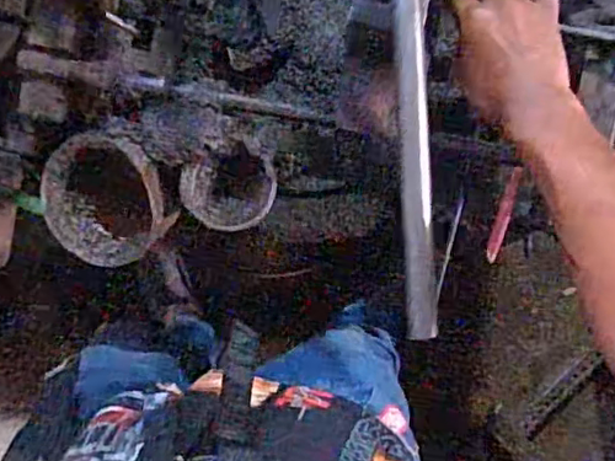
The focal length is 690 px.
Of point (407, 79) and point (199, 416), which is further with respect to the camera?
point (199, 416)

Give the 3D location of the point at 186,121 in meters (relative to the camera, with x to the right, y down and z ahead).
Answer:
(-0.111, -0.100, 0.638)

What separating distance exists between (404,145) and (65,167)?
39.3cm

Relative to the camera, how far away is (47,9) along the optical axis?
0.614 m

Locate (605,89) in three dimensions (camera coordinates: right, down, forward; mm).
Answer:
(252, -119, 574)

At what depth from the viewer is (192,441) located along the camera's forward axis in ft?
1.444

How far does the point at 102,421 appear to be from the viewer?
0.488 meters

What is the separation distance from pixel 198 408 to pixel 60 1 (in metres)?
0.373

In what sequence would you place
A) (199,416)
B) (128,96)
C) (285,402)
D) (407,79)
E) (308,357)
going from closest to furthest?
1. (407,79)
2. (199,416)
3. (285,402)
4. (128,96)
5. (308,357)

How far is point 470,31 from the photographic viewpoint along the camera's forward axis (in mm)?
482

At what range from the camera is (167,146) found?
2.116ft

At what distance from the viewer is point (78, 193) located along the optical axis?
2.251 ft

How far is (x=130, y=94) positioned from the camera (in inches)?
24.76

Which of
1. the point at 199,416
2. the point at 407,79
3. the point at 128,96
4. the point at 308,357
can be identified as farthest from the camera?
the point at 308,357

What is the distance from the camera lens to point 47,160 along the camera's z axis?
662mm

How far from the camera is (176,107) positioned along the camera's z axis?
0.635 metres

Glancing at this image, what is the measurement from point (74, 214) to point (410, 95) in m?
0.409

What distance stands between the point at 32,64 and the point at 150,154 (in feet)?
0.436

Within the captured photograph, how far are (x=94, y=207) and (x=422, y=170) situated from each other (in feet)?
1.318

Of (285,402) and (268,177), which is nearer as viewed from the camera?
(285,402)

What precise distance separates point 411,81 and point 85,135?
388 millimetres

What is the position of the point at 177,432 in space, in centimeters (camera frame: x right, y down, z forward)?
(-8.3, 12.9, 45.1)

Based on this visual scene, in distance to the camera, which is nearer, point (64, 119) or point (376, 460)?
point (376, 460)
